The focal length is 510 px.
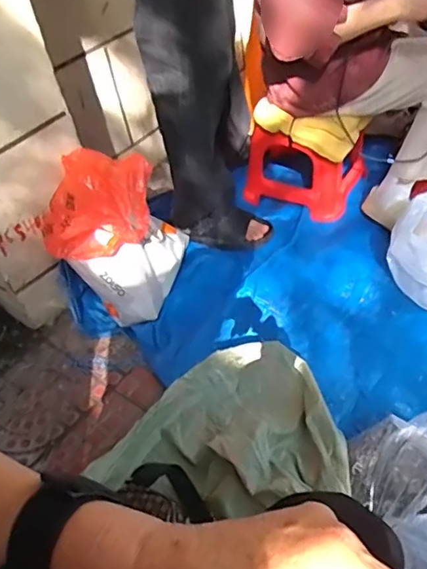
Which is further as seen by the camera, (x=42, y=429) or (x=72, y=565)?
(x=42, y=429)

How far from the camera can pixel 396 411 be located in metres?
0.966

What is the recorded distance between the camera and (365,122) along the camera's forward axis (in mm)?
1310

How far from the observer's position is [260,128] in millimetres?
1365

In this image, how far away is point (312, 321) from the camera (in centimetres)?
117.1

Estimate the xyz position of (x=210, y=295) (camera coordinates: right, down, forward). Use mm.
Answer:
(-6, 29, 1229)

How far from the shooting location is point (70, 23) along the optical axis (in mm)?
1270

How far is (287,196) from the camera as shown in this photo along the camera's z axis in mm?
1427

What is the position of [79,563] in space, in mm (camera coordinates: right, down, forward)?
(-52, 108, 197)

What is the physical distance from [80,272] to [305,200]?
0.647 m

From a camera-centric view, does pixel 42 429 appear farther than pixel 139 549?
Yes

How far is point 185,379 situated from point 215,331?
18.6 cm

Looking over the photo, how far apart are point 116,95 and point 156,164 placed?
24.3cm

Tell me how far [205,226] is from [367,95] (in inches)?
19.51

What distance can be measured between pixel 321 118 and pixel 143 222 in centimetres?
50.4

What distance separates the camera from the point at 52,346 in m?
1.186

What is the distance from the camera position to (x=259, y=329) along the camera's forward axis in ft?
3.845

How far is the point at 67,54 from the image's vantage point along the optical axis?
1.283 metres

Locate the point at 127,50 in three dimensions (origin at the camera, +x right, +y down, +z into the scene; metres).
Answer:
(-0.229, -0.624, 1.409)

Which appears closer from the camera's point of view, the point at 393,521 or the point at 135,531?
the point at 135,531

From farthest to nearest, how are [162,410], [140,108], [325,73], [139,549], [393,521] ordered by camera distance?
[140,108], [325,73], [162,410], [393,521], [139,549]

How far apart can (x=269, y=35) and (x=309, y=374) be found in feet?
2.321

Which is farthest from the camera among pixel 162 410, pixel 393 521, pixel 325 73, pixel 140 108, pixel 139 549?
pixel 140 108
